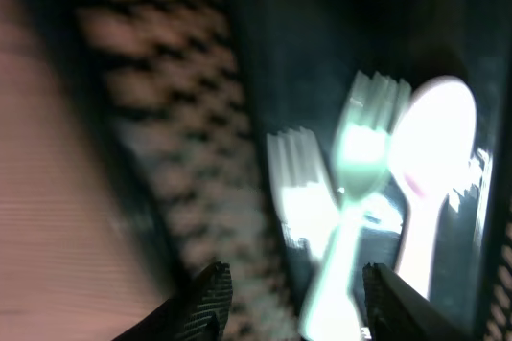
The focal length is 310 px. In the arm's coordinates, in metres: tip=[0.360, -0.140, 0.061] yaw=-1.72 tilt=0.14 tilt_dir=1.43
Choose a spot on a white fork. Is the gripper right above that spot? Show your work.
White fork: pixel (303, 196)
Spot straight below the gripper: (311, 177)
Offset right in the picture ≈ -0.004 m
Offset up in the picture ≈ -0.012 m
Picture right, in the arm's axes = (cos(yaw), sin(yaw)) = (cos(-1.72), sin(-1.72)) = (-0.149, -0.989)
Picture up, in the arm's axes = (-sin(yaw), cos(yaw)) = (0.989, -0.149)
Move = offset right * picture right + offset up * picture up = -0.004 * (-0.149, -0.989) + (-0.012) * (0.989, -0.149) = (-0.011, 0.006) m
Target = tip + move = (0.360, -0.140) + (-0.011, 0.006) = (0.349, -0.134) m
Distance to move = sqrt((-0.011)^2 + 0.006^2) = 0.013 m
Lined up (within 0.02 m)? 0.013 < 0.02, so yes
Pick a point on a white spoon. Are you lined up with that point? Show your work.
White spoon: pixel (432, 136)
Spot straight below the gripper: (311, 177)
Offset right in the picture ≈ 0.052 m
Offset up in the picture ≈ 0.026 m
Picture right, in the arm's axes = (cos(yaw), sin(yaw)) = (cos(-1.72), sin(-1.72)) = (-0.149, -0.989)
Picture up, in the arm's axes = (-sin(yaw), cos(yaw)) = (0.989, -0.149)
Move = offset right * picture right + offset up * picture up = 0.052 * (-0.149, -0.989) + 0.026 * (0.989, -0.149) = (0.018, -0.055) m
Target = tip + move = (0.360, -0.140) + (0.018, -0.055) = (0.378, -0.195) m
Distance to move = sqrt(0.018^2 + (-0.055)^2) = 0.058 m
Lined up (within 0.02 m)? 0.058 >= 0.02, so no
